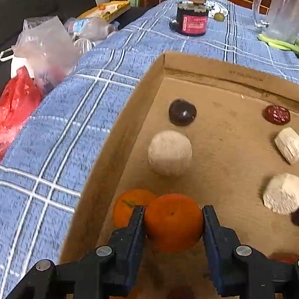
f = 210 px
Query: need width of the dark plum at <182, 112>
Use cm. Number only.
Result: 2.7
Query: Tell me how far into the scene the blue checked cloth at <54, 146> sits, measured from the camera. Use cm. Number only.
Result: 17.5
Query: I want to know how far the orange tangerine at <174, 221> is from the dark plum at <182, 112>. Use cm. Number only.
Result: 11.9
